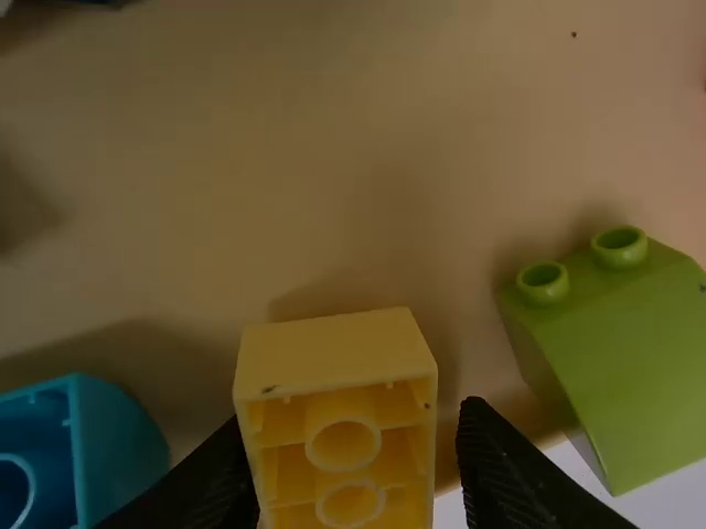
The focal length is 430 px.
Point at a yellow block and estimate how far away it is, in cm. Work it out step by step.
Location: (337, 352)
Edges: (238, 418), (436, 418)
Apparent size = 436 - 238 = 198 px
Real size ≈ 3.2 cm
Depth = focal length × real size / apparent size = 430 × 3.2 / 198 = 6.9 cm
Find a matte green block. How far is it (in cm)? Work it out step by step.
Location: (650, 352)
Edges: (580, 248), (677, 469)
Apparent size = √((677 - 580)² + (469 - 248)²) = 241 px
Real size ≈ 4.3 cm
Depth = focal length × real size / apparent size = 430 × 4.3 / 241 = 7.7 cm
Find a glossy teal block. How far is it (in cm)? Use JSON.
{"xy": [122, 451], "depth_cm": 7.3}
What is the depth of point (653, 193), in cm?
8.8
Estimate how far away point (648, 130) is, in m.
0.082
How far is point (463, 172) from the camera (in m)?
0.079
